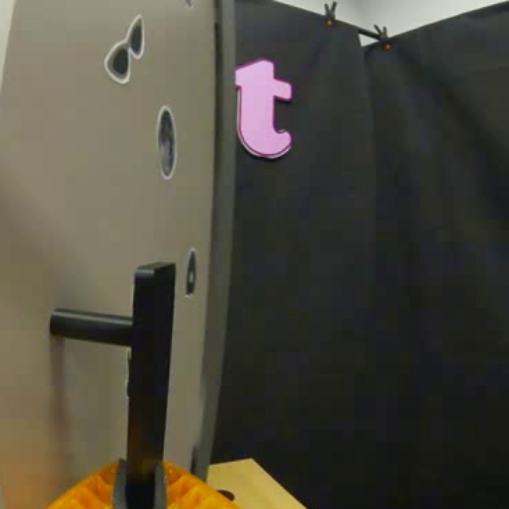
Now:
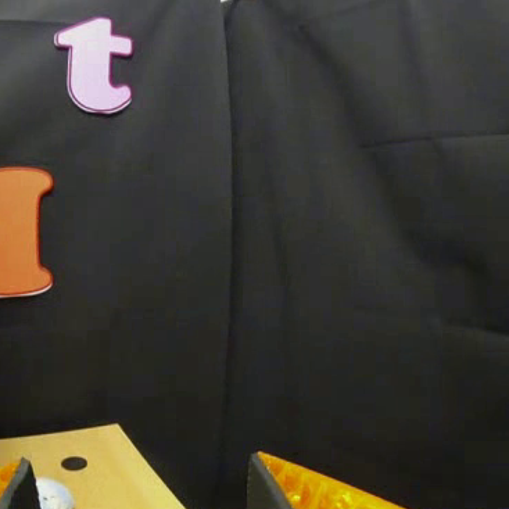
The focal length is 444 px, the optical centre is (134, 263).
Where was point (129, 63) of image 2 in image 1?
[289, 108]
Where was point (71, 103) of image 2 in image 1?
[241, 146]
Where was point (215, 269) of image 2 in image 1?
[354, 313]
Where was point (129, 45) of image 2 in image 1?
[289, 90]
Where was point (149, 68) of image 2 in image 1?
[304, 114]
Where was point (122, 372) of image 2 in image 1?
[259, 408]
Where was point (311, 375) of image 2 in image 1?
[436, 415]
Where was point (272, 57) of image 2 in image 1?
[411, 109]
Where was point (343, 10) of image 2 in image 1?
[483, 71]
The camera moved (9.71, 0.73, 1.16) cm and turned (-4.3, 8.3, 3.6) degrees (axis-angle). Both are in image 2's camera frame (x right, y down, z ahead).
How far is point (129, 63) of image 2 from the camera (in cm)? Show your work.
Match in image 1: (289, 108)
Lens distortion: too large to triangulate
Depth ~ 42.9 cm
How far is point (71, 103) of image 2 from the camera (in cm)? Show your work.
Match in image 1: (241, 146)
Lens distortion: too large to triangulate
Depth ~ 41.3 cm
